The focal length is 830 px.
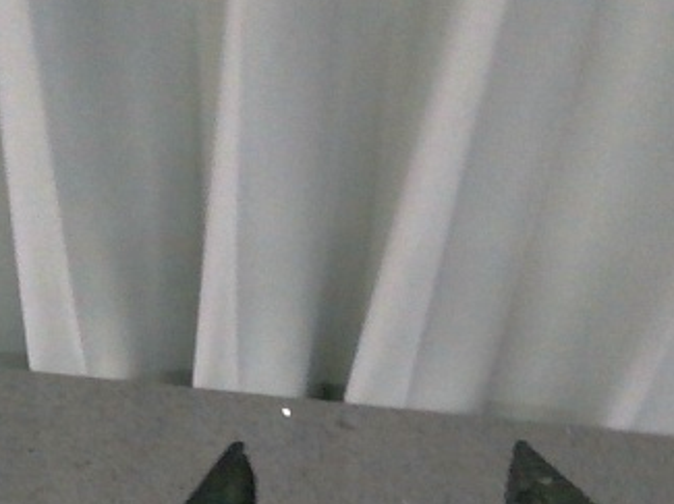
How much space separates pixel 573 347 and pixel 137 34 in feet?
1.216

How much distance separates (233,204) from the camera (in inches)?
19.99

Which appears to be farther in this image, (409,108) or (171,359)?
(171,359)

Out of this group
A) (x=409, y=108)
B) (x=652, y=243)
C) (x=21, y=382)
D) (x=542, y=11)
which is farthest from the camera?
(x=21, y=382)

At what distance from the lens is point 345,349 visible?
618mm

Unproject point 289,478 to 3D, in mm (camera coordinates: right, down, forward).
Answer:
(-33, 154, 555)

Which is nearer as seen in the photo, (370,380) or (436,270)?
(436,270)

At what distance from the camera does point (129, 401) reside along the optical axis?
0.608 metres

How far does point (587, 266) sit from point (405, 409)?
6.71 inches

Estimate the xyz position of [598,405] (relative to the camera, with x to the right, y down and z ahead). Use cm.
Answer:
(19.8, 11.7, 63.4)

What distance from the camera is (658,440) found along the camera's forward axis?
0.624 metres

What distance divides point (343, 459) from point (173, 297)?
0.170 meters

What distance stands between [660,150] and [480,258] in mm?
128

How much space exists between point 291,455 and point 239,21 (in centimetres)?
29.4

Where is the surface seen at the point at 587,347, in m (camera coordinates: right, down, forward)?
(0.182, 0.070, 0.609)

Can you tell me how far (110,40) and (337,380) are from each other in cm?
29.7

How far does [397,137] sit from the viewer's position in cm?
52.5

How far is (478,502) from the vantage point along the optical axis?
0.551 metres

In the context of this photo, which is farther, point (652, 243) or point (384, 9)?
point (652, 243)

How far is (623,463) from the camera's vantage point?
598mm

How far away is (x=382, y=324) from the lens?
0.570 meters

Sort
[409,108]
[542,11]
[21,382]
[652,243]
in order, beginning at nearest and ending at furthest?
1. [542,11]
2. [409,108]
3. [652,243]
4. [21,382]

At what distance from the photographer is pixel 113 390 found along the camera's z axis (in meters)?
0.616
